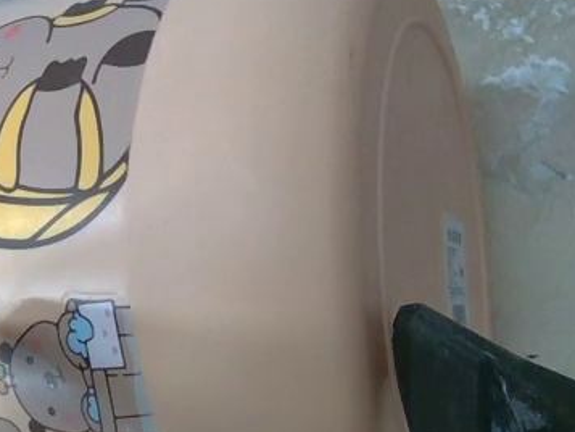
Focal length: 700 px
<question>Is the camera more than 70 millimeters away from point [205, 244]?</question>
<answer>yes</answer>
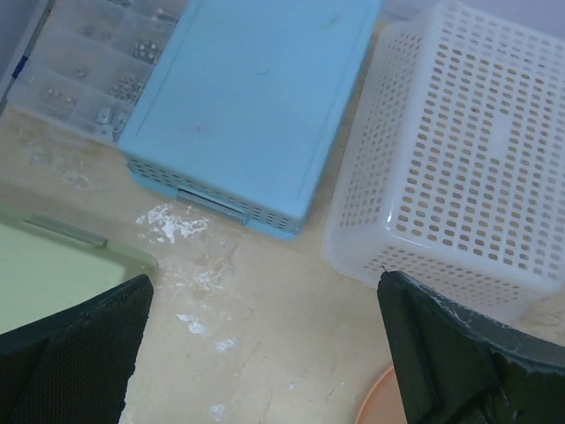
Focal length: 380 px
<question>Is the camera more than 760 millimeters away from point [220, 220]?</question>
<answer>no</answer>
